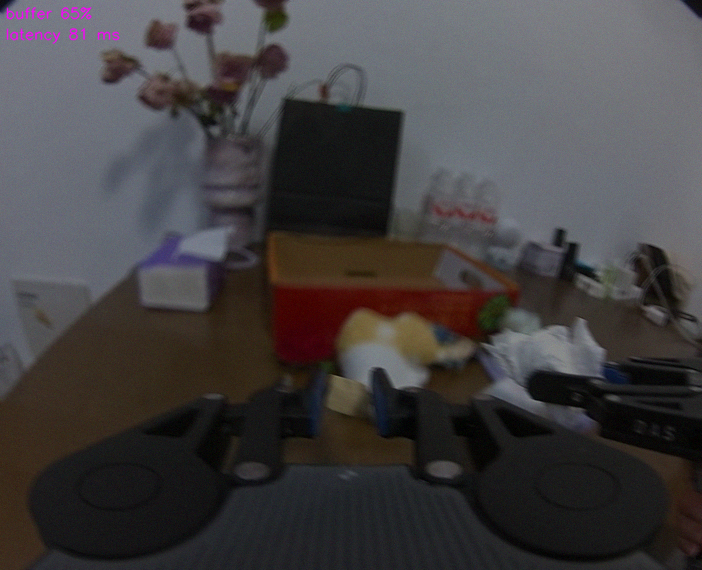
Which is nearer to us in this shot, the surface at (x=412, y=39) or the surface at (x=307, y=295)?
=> the surface at (x=307, y=295)
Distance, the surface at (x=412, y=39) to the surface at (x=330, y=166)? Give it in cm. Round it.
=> 41 cm
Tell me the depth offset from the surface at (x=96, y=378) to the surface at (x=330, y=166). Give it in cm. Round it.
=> 38 cm
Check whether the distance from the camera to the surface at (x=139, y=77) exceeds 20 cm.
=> yes
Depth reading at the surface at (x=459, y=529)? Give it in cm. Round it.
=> 4 cm
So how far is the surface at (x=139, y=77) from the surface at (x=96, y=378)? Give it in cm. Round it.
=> 76 cm
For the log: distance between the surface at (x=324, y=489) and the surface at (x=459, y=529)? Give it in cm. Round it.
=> 3 cm
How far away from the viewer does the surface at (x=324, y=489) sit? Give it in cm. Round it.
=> 5 cm
